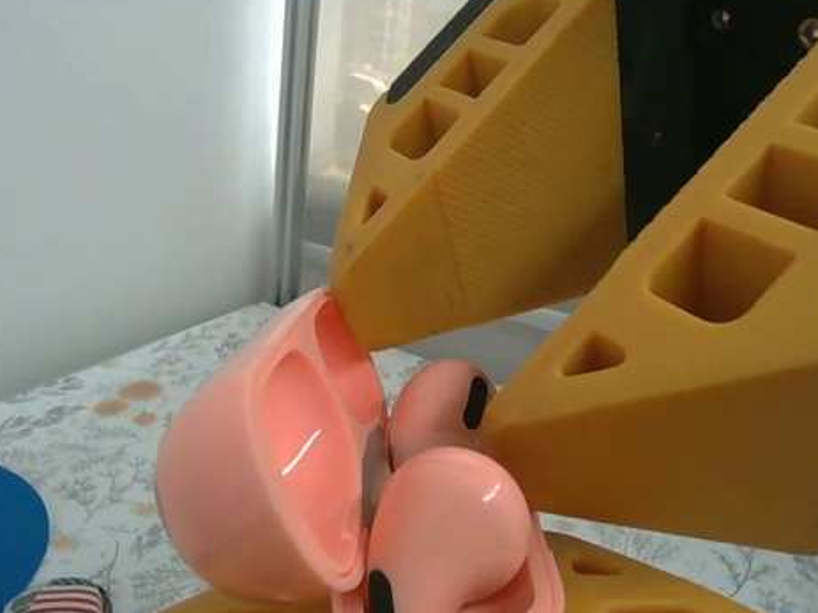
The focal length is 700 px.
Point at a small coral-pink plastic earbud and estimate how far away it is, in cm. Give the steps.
Pixel: (449, 537)
Edge pixels: (372, 531), (525, 557)
Size in the image = sqrt((525 - 372)^2 + (557 - 531)^2) = 155 px
True size ≈ 1.4 cm
Depth = focal length * true size / size in the image = 700 * 1.4 / 155 = 6.3 cm
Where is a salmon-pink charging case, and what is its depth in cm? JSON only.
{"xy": [260, 483], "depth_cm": 5.8}
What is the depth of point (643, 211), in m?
0.132
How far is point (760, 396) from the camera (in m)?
0.062
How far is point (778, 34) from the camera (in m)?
0.110
